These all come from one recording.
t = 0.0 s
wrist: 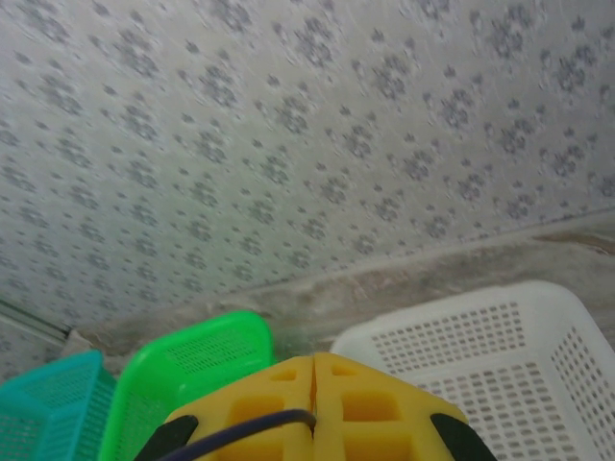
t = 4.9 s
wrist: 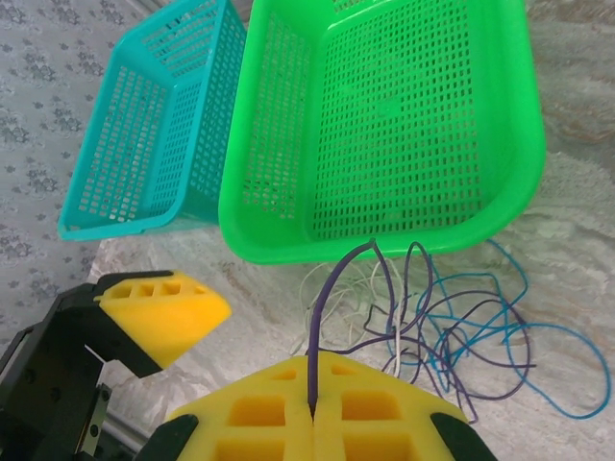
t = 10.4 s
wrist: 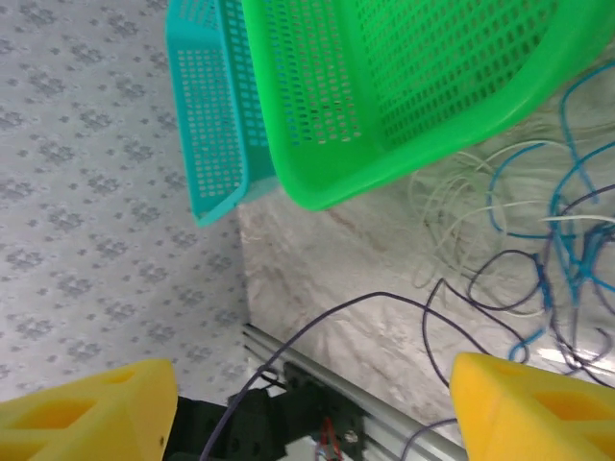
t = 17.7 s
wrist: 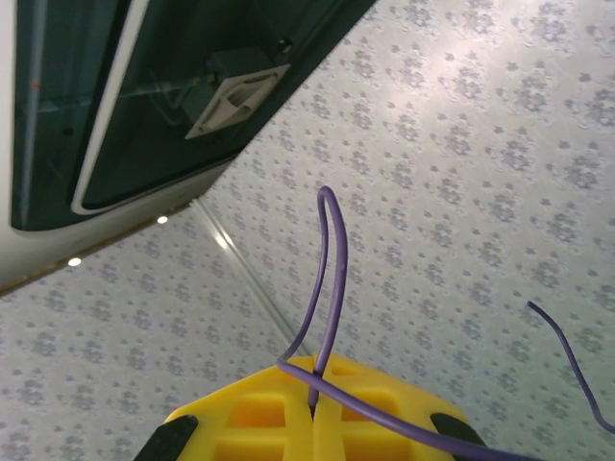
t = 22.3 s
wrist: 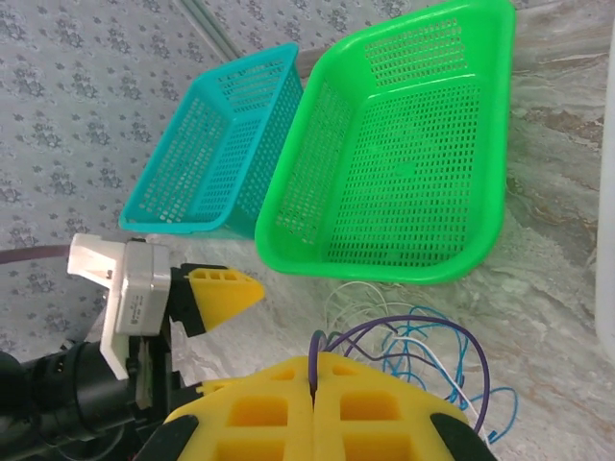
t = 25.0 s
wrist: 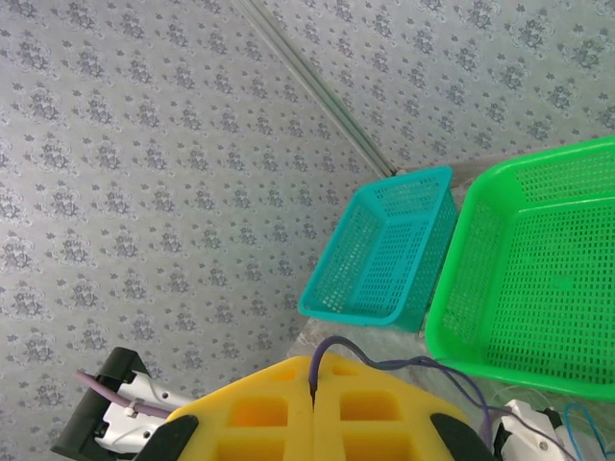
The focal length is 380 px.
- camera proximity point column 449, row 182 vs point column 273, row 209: Point column 449, row 182.
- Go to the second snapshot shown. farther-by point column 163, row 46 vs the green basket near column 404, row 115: 21 cm.
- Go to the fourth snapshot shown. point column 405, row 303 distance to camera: 79 cm.
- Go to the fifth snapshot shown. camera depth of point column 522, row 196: 40 cm.
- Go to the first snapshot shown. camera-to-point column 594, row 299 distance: 45 cm.
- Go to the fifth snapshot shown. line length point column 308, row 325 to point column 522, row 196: 28 cm.
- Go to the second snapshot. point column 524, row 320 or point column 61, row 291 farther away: Point column 61, row 291.
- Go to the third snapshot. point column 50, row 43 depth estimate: 63 cm.
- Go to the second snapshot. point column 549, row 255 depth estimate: 28 cm.
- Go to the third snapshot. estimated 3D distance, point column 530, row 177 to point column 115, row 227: 66 cm.
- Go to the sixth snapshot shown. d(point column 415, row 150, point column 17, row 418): 100 cm.
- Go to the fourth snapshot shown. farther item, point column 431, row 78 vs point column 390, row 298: Point column 390, row 298.
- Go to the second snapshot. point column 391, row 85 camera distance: 41 cm.
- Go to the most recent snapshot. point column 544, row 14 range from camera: 56 cm.
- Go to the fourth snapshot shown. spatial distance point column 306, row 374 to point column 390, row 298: 76 cm.
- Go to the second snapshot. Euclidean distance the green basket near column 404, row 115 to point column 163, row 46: 43 cm.
